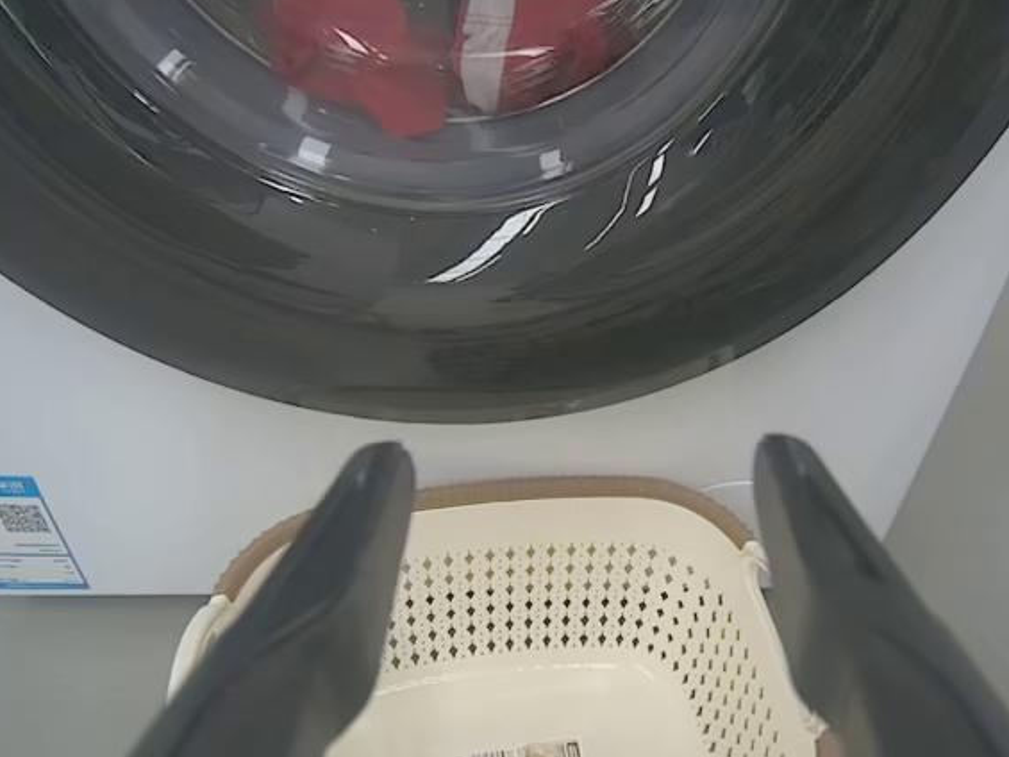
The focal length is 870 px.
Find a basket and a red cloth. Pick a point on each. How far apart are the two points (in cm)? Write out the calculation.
Basket: at (586, 715), depth ≈ 54.2 cm
Red cloth: at (347, 54), depth ≈ 41.6 cm
Gap in the image plane ≈ 38.4 cm
Depth gap = 54.2 - 41.6 = 12.6 cm
Straight-line distance = √(gap in the image plane² + depth gap²) = √(38.4² + 12.6²) = 40.4 cm
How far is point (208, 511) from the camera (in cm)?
50.3
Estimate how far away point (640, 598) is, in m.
0.548
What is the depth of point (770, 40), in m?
0.336
